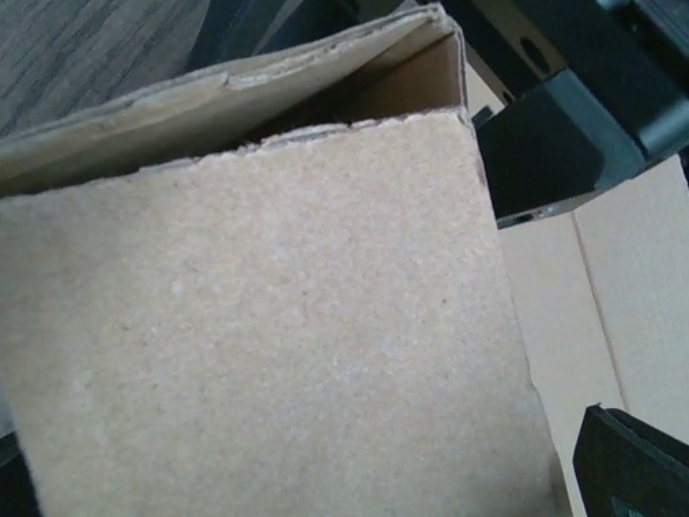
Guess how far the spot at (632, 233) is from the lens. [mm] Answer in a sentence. The distance between the lens and the spot at (632, 233) is 282mm.
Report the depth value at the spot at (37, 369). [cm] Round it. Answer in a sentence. The depth of the spot at (37, 369) is 5cm.
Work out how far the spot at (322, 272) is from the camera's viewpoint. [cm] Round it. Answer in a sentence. From where the picture was taken, the spot at (322, 272) is about 6cm away.
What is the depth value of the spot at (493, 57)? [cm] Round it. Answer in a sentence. The spot at (493, 57) appears at a camera distance of 13cm.
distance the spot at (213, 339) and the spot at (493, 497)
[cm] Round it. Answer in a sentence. The spot at (213, 339) and the spot at (493, 497) sit about 4cm from each other.
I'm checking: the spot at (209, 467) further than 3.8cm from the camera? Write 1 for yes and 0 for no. 1
